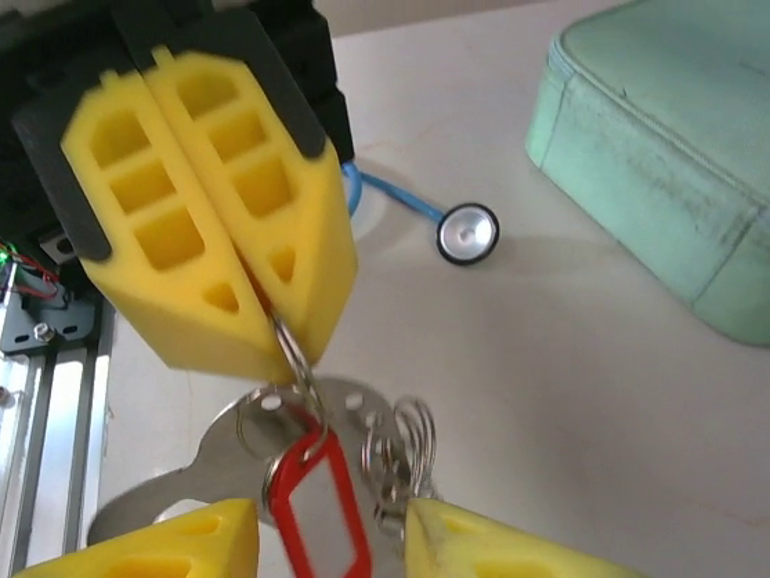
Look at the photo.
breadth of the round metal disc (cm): 4.3
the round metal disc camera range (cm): 38.8
